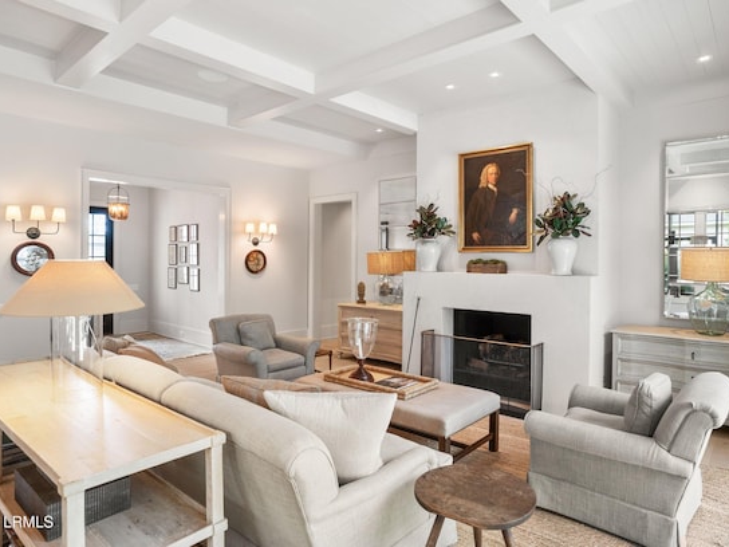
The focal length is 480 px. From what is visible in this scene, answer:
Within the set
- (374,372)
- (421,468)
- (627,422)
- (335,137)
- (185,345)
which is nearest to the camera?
(421,468)

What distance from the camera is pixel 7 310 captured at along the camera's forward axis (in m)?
1.93

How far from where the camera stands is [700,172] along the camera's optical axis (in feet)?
13.3

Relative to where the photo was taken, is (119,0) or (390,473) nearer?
(390,473)

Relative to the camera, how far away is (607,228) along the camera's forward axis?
4225mm

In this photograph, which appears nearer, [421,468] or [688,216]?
[421,468]

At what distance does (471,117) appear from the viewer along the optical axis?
4755mm

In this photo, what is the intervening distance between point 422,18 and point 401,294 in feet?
11.9

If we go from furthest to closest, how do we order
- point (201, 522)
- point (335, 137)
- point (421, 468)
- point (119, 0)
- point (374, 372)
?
point (335, 137)
point (374, 372)
point (119, 0)
point (421, 468)
point (201, 522)

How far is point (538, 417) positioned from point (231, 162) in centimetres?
543

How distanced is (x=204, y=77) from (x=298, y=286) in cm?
376

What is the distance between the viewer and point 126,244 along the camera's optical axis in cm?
851

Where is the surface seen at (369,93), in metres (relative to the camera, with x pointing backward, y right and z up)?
(-4.59, 0.05, 1.73)

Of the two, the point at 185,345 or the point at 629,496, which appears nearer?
the point at 629,496

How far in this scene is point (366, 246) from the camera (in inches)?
265

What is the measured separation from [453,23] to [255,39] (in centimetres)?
142

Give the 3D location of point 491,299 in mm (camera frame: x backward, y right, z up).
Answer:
(-4469, 1194, -246)

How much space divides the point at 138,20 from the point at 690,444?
3.65 metres

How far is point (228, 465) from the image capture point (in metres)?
1.76

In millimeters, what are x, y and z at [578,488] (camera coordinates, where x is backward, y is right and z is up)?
(-2423, 1098, -1104)

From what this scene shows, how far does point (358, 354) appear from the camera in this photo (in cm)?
326

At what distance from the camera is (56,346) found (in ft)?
6.92

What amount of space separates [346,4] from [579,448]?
2.87m
